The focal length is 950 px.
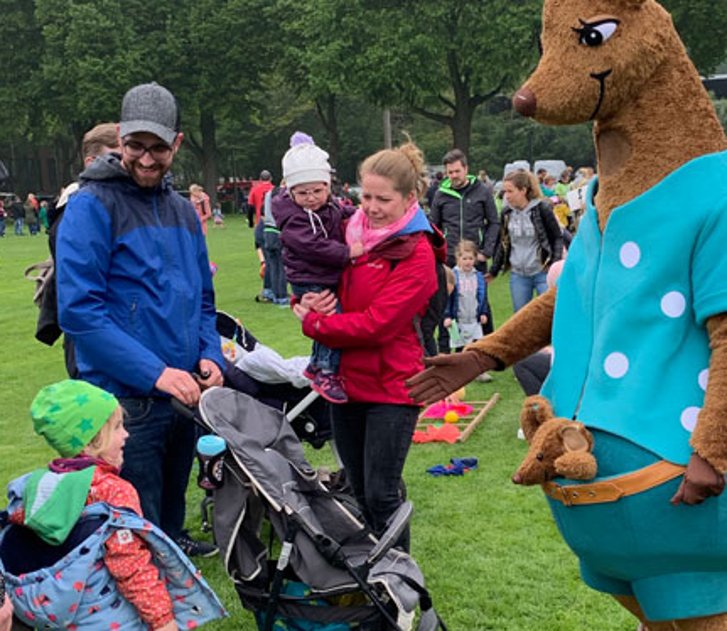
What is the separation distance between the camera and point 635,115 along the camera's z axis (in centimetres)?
287

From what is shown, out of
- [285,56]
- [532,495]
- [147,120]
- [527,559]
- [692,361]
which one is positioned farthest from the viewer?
[285,56]

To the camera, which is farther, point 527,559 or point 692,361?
point 527,559

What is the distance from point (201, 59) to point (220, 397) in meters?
35.6

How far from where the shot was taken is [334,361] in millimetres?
4516

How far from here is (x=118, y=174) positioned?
3.89m

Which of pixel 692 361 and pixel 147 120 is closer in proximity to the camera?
pixel 692 361

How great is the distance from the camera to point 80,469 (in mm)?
3038

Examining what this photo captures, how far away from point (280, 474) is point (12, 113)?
123 ft

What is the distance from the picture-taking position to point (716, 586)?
2836 mm

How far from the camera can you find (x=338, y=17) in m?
32.8

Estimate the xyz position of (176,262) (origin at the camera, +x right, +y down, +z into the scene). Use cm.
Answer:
(-77, -22, 403)

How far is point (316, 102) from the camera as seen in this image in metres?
41.6

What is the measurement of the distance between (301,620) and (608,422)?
1.60m

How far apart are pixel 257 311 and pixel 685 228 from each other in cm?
1167

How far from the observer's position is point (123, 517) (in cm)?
307

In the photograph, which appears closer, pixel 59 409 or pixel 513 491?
pixel 59 409

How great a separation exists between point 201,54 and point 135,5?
2.84m

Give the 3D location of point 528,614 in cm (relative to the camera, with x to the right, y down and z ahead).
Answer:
(78, 141, 437)

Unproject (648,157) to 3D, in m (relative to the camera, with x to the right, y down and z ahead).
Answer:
(0.87, -0.48, 2.85)

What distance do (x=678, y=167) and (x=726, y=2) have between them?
30.5 meters

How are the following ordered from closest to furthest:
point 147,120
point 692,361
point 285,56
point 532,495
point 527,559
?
point 692,361 → point 147,120 → point 527,559 → point 532,495 → point 285,56

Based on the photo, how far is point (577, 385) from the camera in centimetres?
298
